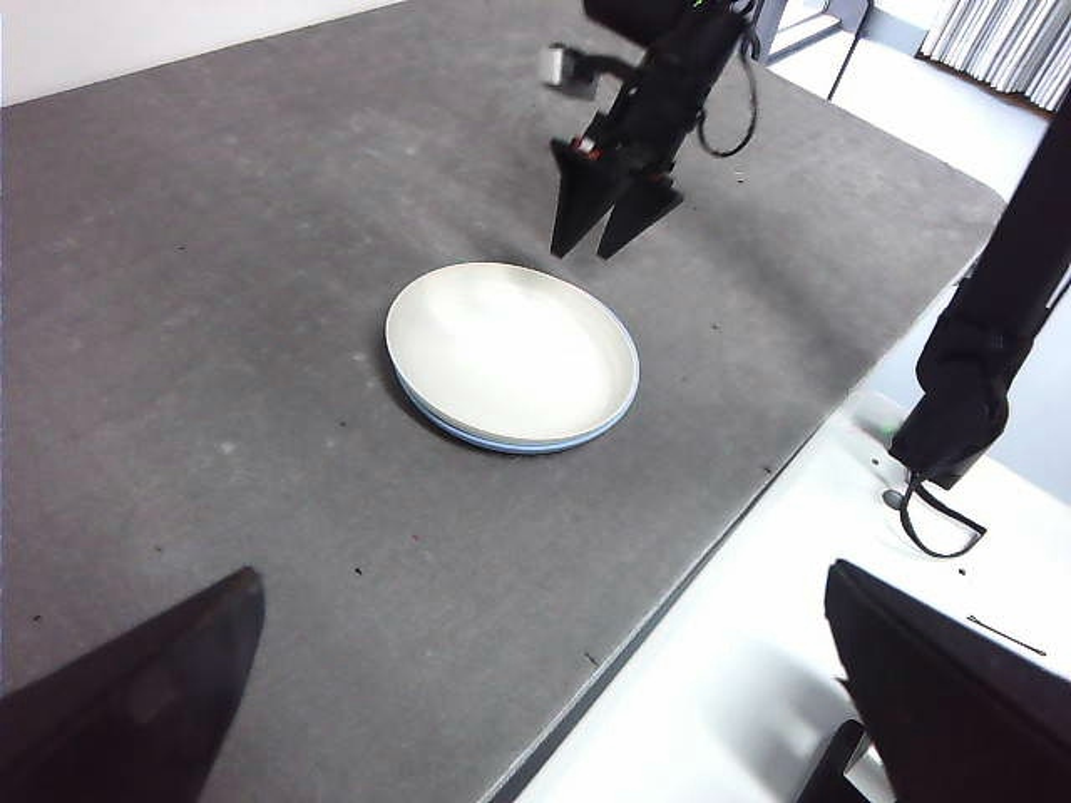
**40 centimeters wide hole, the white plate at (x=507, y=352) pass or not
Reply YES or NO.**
YES

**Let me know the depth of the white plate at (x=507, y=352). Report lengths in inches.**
Depth: 24.8 inches.

